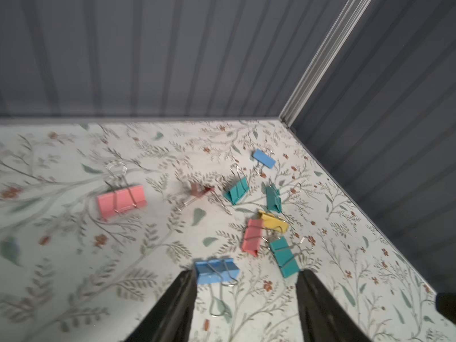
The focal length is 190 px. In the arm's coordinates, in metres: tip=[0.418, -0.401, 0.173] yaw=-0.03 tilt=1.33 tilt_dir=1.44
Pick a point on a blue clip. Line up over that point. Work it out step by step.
Blue clip: at (217, 271)
Going straight down, the gripper lands at: (184, 339)
Offset right in the picture ≈ 0.023 m
Offset up in the picture ≈ 0.059 m
Picture right, in the arm's axes = (cos(yaw), sin(yaw)) = (cos(-0.03), sin(-0.03)) = (1.000, -0.030)
Picture up, in the arm's axes = (-sin(yaw), cos(yaw)) = (0.030, 1.000)
Move = offset right · picture right + offset up · picture up = 0.023 · (1.000, -0.030) + 0.059 · (0.030, 1.000) = (0.025, 0.058) m
Goal = tip + move = (0.418, -0.401) + (0.025, 0.058) = (0.443, -0.343) m
Length of the move = √(0.025² + 0.058²) = 0.063 m
Lined up before moving (within 0.02 m)? 0.063 ≥ 0.02, so no
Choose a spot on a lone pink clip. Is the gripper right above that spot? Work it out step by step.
Lone pink clip: at (121, 201)
Going straight down, the gripper lands at: (184, 339)
Offset right in the picture ≈ -0.110 m
Offset up in the picture ≈ 0.118 m
Picture right, in the arm's axes = (cos(yaw), sin(yaw)) = (cos(-0.03), sin(-0.03)) = (1.000, -0.030)
Picture up, in the arm's axes = (-sin(yaw), cos(yaw)) = (0.030, 1.000)
Move = offset right · picture right + offset up · picture up = -0.110 · (1.000, -0.030) + 0.118 · (0.030, 1.000) = (-0.106, 0.121) m
Goal = tip + move = (0.418, -0.401) + (-0.106, 0.121) = (0.312, -0.280) m
Length of the move = √((-0.106)² + 0.121²) = 0.161 m
Lined up (within 0.02 m)? 0.161 ≥ 0.02, so no
